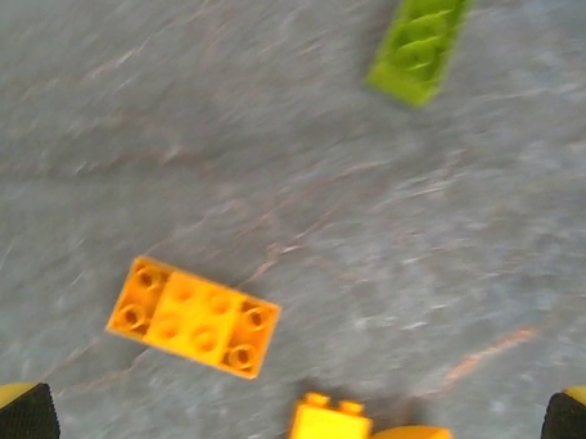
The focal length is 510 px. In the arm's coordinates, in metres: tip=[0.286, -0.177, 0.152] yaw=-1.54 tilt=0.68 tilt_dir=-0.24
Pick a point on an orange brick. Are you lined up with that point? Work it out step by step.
Orange brick: at (193, 317)
Spot straight below the gripper: (244, 363)
Offset right in the image ≈ -0.021 m
Offset up in the image ≈ 0.019 m
Image right, in the arm's axes = (cos(yaw), sin(yaw)) = (cos(-1.54), sin(-1.54)) = (0.031, -1.000)
Image up, in the arm's axes = (-sin(yaw), cos(yaw)) = (1.000, 0.031)
Move = offset right × image right + offset up × image up = -0.021 × (0.031, -1.000) + 0.019 × (1.000, 0.031) = (0.018, 0.022) m
Target = tip + move = (0.286, -0.177) + (0.018, 0.022) = (0.304, -0.155) m
Length of the move = √(0.018² + 0.022²) = 0.028 m
Lined up (within 0.02 m)? 0.028 ≥ 0.02, so no
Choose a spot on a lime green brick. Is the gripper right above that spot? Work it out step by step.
Lime green brick: at (418, 37)
Spot straight below the gripper: (244, 363)
Offset right in the image ≈ 0.083 m
Offset up in the image ≈ 0.153 m
Image right, in the arm's axes = (cos(yaw), sin(yaw)) = (cos(-1.54), sin(-1.54)) = (0.031, -1.000)
Image up, in the arm's axes = (-sin(yaw), cos(yaw)) = (1.000, 0.031)
Move = offset right × image right + offset up × image up = 0.083 × (0.031, -1.000) + 0.153 × (1.000, 0.031) = (0.156, -0.078) m
Target = tip + move = (0.286, -0.177) + (0.156, -0.078) = (0.442, -0.255) m
Length of the move = √(0.156² + (-0.078)²) = 0.174 m
Lined up (within 0.02 m)? 0.174 ≥ 0.02, so no
